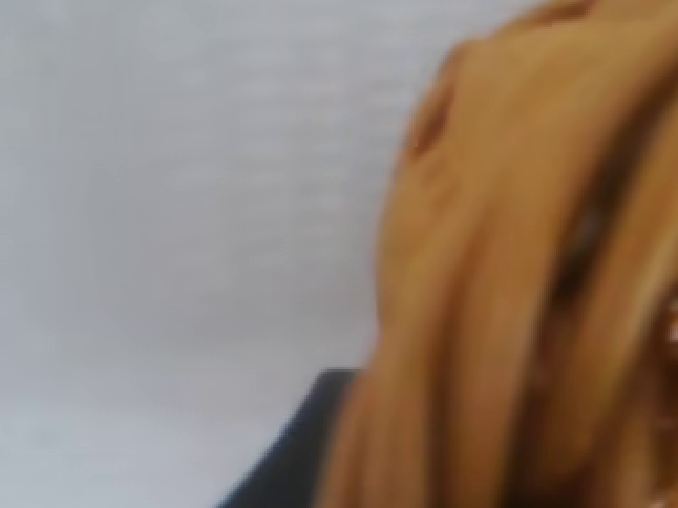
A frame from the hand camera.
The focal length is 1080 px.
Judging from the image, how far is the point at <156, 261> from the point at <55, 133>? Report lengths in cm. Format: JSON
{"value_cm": 3.0}

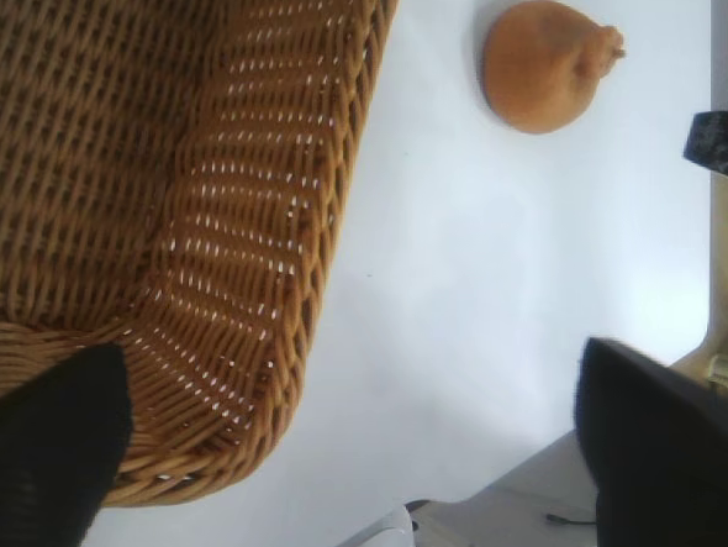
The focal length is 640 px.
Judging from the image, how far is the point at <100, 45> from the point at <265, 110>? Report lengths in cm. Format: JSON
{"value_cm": 6.7}

